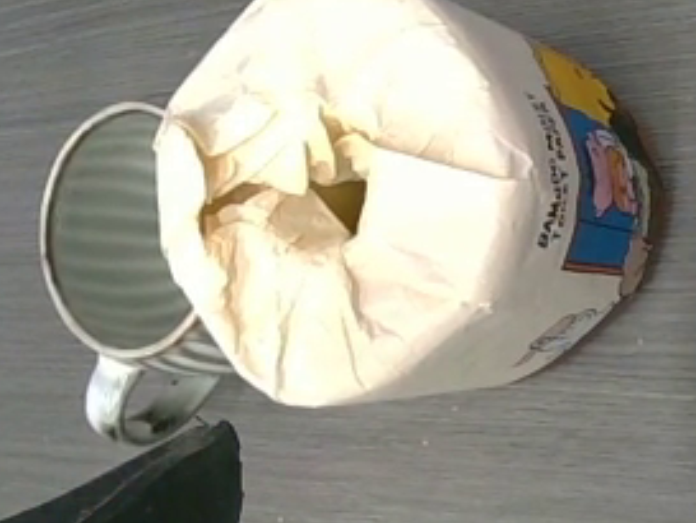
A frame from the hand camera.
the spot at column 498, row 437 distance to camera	35.7 cm
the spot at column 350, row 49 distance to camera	26.0 cm
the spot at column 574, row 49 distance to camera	34.8 cm
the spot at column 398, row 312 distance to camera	25.1 cm
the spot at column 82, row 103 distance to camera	47.4 cm
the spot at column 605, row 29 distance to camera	34.2 cm
